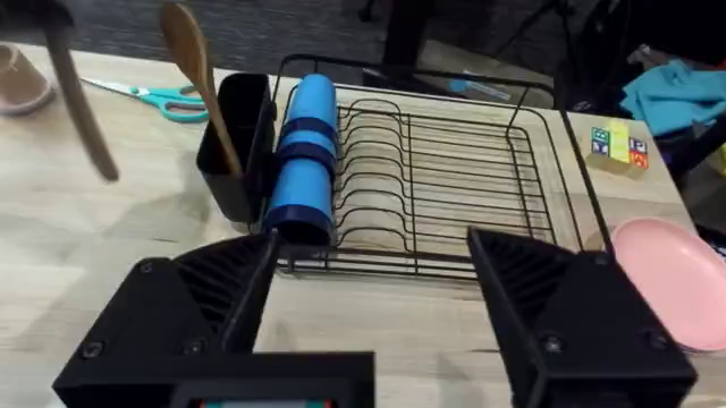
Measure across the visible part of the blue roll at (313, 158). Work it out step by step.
Real span ≈ 6.9 cm
Edges: (278, 157), (336, 160)
Apparent span = √((336 − 278)² + (160 − 157)²) = 58 px
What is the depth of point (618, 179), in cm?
66.1
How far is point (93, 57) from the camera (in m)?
0.658
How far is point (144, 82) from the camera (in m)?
0.640
